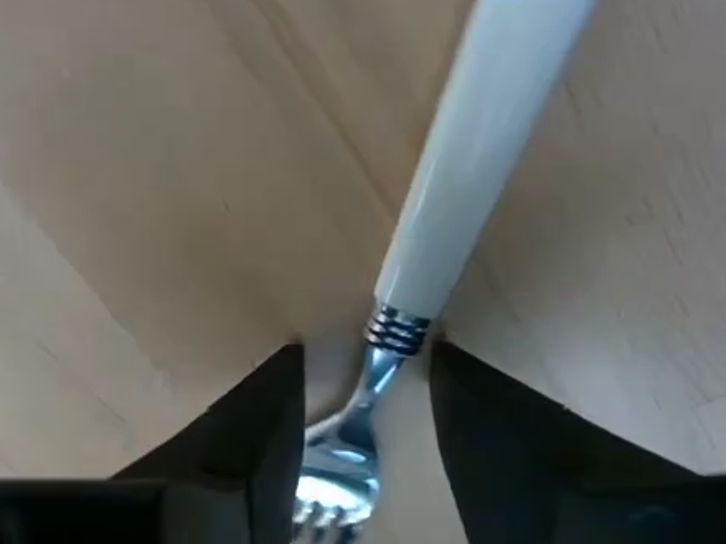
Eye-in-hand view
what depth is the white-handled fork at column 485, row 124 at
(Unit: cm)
About 8.6 cm from the camera.
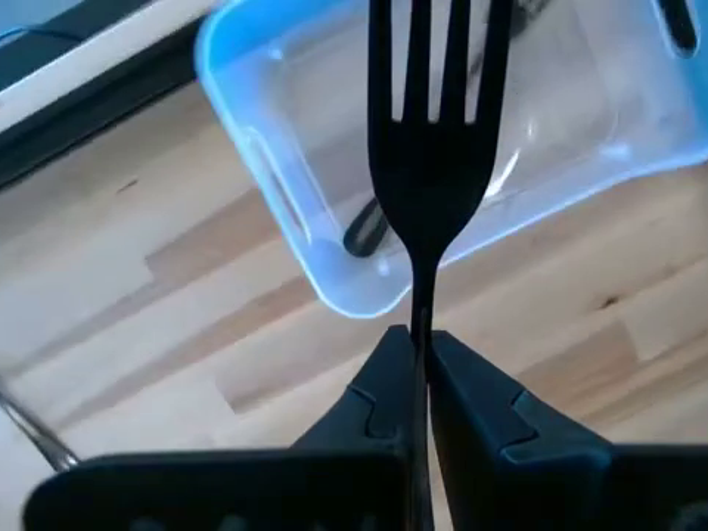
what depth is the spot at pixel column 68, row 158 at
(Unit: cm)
About 28.6 cm from the camera.
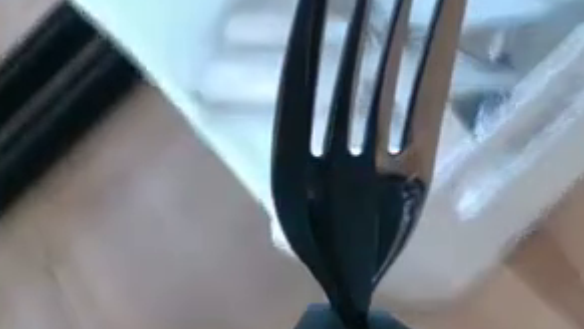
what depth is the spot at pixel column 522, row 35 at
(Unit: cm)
About 24.9 cm from the camera.
